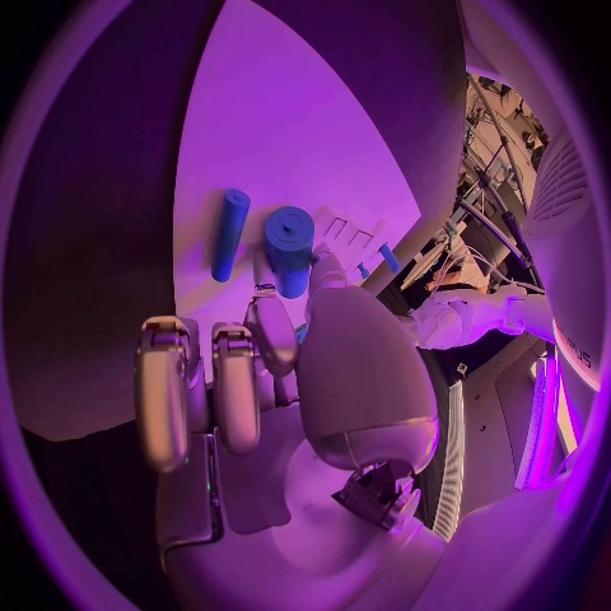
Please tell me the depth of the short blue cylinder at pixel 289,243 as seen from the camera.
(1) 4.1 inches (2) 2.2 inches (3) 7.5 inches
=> 1
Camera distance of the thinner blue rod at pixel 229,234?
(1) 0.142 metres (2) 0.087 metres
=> 2
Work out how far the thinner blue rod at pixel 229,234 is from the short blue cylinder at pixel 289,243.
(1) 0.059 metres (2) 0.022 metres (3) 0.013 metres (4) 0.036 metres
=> 4
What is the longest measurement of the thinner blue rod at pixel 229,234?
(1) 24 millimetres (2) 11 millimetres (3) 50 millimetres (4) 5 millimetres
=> 3
